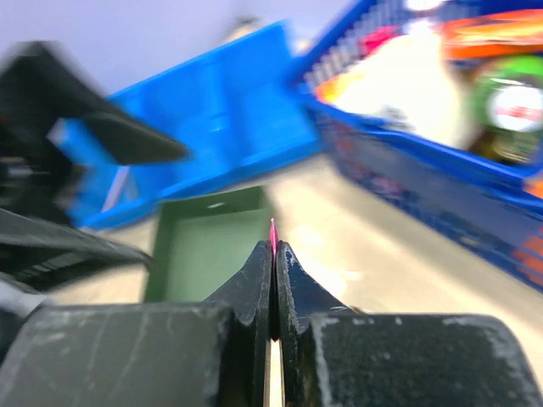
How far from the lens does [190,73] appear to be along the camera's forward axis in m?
0.618

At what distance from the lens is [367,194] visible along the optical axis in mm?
500

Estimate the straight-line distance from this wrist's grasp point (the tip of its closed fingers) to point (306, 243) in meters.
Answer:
0.350

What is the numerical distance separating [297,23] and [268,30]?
7.35 inches

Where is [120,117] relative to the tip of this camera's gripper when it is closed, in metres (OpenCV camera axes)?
(-0.112, -0.084, 0.090)

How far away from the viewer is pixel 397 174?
1.210 feet

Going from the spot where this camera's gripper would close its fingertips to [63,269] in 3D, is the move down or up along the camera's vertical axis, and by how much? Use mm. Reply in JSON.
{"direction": "down", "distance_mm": 19}

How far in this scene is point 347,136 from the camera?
37.8 centimetres

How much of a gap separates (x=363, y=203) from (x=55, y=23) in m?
0.607

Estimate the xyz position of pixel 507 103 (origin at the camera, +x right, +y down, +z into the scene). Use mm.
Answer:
(172, -79, 247)

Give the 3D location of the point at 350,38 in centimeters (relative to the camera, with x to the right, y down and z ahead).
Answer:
(9.1, -21.4, 41.7)

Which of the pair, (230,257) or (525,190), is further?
(230,257)

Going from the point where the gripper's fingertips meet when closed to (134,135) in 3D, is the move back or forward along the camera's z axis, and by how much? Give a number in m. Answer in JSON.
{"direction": "forward", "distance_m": 0.097}

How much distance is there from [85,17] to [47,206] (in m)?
0.546

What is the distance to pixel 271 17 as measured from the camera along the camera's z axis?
0.773m

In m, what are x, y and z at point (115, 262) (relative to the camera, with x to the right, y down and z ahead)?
(-0.098, 0.033, 0.200)

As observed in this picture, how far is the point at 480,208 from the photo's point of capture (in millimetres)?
304

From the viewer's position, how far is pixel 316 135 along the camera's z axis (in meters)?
0.440

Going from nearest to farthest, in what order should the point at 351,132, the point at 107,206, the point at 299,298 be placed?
the point at 299,298, the point at 351,132, the point at 107,206

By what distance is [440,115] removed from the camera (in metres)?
0.310

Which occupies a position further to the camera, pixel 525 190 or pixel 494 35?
pixel 494 35

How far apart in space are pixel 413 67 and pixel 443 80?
0.035 metres

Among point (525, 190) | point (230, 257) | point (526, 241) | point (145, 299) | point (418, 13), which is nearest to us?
point (525, 190)

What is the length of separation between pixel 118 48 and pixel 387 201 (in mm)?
602

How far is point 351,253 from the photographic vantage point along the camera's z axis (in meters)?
0.466

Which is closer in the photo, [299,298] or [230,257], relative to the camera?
[299,298]

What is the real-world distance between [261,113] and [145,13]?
0.322 meters
